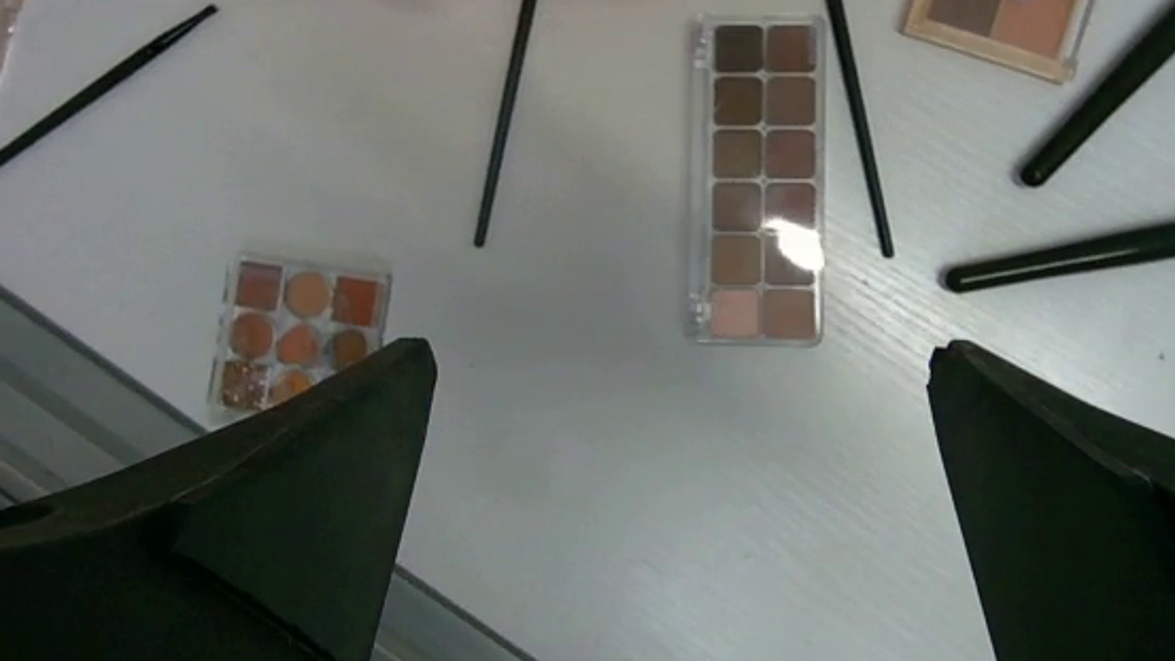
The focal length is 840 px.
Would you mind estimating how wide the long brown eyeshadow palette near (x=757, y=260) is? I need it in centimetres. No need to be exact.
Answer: 5 cm
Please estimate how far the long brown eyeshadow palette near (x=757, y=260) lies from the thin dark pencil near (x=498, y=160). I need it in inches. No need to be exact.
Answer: 4 in
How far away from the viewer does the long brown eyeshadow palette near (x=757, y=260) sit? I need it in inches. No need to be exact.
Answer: 13 in
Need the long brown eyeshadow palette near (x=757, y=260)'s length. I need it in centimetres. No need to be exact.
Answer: 13 cm
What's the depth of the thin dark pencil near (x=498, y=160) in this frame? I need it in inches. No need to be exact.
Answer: 13 in
